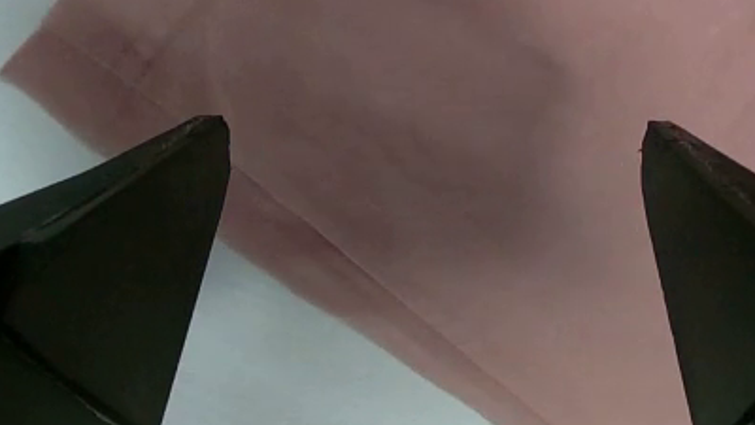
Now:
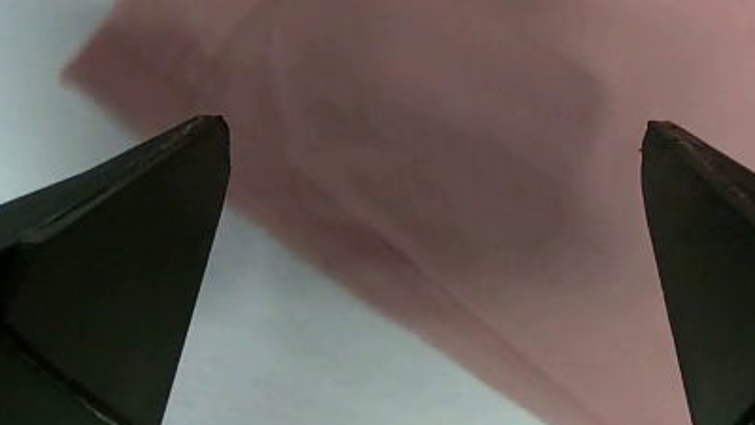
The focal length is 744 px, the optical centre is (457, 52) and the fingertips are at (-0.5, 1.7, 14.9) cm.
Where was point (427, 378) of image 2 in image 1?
[364, 370]
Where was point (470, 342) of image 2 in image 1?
[399, 331]
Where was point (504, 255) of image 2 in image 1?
[432, 248]
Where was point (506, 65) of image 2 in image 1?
[436, 61]
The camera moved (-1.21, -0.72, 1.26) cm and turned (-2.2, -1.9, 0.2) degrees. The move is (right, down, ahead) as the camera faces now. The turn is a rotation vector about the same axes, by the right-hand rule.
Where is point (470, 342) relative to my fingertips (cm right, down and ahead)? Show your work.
In image 1: (399, 331)
Lens distortion: small
With the camera's turn undone = (399, 331) rotated by (2.2, 1.9, -0.2) degrees = (425, 298)
Parallax in x = 425 - 470 = -45 px
Pixels from centre = 425 - 457 = -32 px
Depth = (focal length * move right - pixels from centre * move ahead) / parallax = (744 * (-1.21) - (-32) * 1.26) / (-45) = (-900.24 - (-40.32)) / (-45) = -859.92 / (-45) = 19.1 cm
Right of the camera = (x - centre x) * depth / focal length = (470 - 457) * 19.1 / 744 = 0.3 cm
Down from the camera = (y - centre y) * depth / focal length = (342 - 52) * 19.1 / 744 = 7.4 cm
From the fingertips = (right, down, depth) - fingertips = (0.3, 7.4, 19.1) - (-0.5, 1.7, 14.9) = (0.8, 5.7, 4.2) cm
If I closed now, would that point be between the fingertips? no
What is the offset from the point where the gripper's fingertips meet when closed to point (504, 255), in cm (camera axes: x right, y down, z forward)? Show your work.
In image 1: (432, 248)
Lens distortion: small
With the camera's turn undone = (432, 248) rotated by (2.2, 1.9, -0.2) degrees = (457, 218)
Parallax in x = 457 - 504 = -47 px
Pixels from centre = 457 - 457 = 0 px
Depth = (focal length * move right - pixels from centre * move ahead) / parallax = (744 * (-1.21) - 0 * 1.26) / (-47) = (-900.24 - 0) / (-47) = -900.24 / (-47) = 19.2 cm
Right of the camera = (x - centre x) * depth / focal length = (504 - 457) * 19.2 / 744 = 1.2 cm
Down from the camera = (y - centre y) * depth / focal length = (255 - 52) * 19.2 / 744 = 5.2 cm
From the fingertips = (right, down, depth) - fingertips = (1.2, 5.2, 19.2) - (-0.5, 1.7, 14.9) = (1.7, 3.5, 4.3) cm
If I closed now, would that point be between the fingertips? no
